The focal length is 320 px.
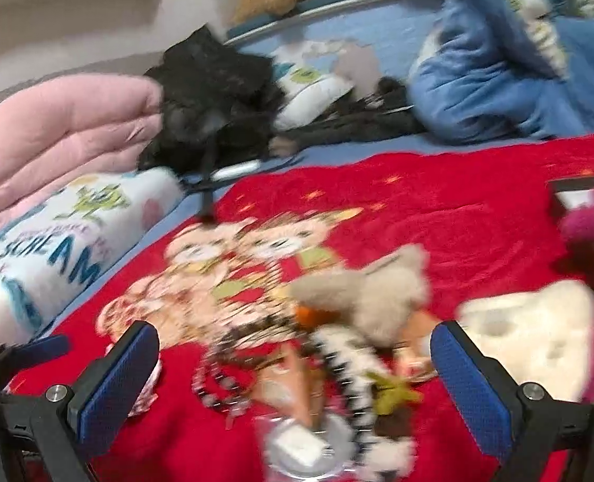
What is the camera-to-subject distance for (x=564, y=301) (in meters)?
0.139

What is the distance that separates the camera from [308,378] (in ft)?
0.617

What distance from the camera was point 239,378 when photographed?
0.740ft

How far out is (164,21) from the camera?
50.48 inches

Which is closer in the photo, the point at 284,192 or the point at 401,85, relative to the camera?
the point at 284,192

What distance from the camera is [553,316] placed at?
0.137 meters

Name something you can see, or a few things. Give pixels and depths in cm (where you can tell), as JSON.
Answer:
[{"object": "black box", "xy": [575, 192]}, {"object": "hair clip", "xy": [349, 377], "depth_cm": 18.5}, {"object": "clear packet", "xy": [301, 450]}, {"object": "beige plush", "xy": [364, 293], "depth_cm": 20.6}, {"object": "bracelets", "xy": [233, 371]}]

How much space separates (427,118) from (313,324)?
59.5 cm

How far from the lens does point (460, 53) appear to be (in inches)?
22.44

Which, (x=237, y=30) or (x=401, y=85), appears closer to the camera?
(x=401, y=85)

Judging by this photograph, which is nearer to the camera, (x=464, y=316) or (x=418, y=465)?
(x=418, y=465)

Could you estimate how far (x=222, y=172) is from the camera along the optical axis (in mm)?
847

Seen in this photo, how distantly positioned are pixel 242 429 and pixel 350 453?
0.238ft

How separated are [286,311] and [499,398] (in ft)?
0.779

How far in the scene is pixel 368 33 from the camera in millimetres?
997

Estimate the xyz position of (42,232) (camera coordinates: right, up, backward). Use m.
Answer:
(-0.476, 0.010, -0.469)

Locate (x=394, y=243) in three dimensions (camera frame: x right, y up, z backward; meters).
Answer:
(0.109, -0.003, -0.351)

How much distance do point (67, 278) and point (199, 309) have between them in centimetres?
27.7
